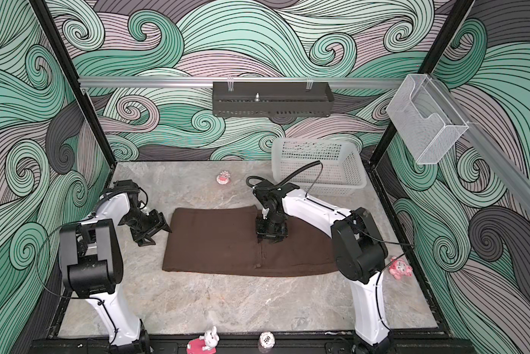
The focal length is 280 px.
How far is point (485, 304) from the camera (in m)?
0.739
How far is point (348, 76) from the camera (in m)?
0.991
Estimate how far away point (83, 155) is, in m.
1.058
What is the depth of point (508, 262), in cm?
68.1
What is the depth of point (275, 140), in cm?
120.3
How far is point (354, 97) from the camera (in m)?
1.056
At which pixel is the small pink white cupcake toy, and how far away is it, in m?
(224, 178), 1.148 m
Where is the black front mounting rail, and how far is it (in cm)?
(426, 352), 76.7 cm
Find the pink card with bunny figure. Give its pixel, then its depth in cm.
(204, 346), 72.0 cm
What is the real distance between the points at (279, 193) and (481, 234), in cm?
57.3
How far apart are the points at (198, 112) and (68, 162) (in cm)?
50.9
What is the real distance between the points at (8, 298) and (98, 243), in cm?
37.7
